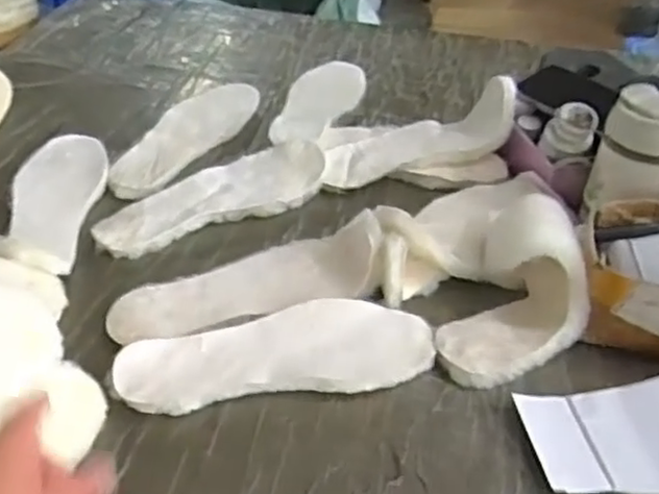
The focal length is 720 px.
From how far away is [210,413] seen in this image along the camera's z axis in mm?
580

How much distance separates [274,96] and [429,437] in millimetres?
574

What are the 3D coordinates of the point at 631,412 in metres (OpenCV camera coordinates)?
(0.248, 0.136, 0.605)

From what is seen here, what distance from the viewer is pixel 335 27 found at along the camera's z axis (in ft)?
3.849

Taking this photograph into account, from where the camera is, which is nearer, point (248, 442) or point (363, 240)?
point (248, 442)

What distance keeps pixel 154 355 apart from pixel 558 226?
0.377 m

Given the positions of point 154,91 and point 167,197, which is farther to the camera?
point 154,91

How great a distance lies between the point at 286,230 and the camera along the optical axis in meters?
0.771

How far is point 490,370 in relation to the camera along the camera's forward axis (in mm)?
625

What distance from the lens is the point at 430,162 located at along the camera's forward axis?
0.841 meters

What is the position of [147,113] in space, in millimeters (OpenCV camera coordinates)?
(-246, -181, 958)

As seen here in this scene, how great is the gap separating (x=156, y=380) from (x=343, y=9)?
123.8 centimetres

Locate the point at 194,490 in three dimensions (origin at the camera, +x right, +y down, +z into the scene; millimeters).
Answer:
(-99, 179, 524)

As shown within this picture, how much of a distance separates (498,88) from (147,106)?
1.514ft

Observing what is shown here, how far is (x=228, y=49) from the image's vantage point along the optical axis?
1098 millimetres

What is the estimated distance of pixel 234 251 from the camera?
0.755 meters

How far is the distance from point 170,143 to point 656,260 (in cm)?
53.8

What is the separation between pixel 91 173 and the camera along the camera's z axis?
797mm

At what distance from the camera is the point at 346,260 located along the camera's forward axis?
691mm

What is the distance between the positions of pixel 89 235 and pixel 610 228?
52.1 cm

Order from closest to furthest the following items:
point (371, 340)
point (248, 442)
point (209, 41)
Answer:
point (248, 442) < point (371, 340) < point (209, 41)

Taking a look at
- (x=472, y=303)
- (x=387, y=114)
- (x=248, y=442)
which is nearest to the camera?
(x=248, y=442)
